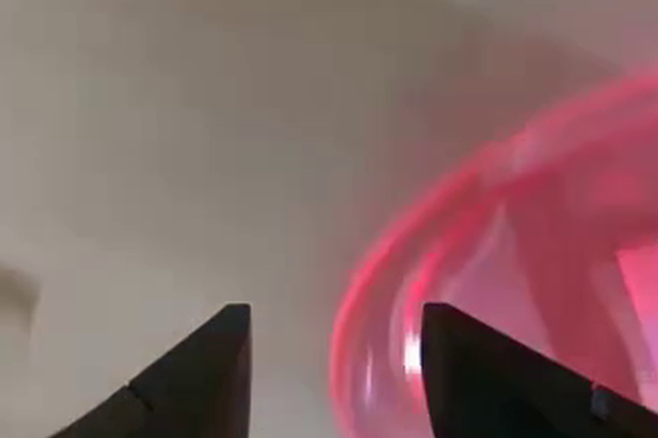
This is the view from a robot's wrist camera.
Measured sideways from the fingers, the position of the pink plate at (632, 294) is 72 mm right.
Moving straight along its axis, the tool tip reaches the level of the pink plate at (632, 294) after 36 mm.
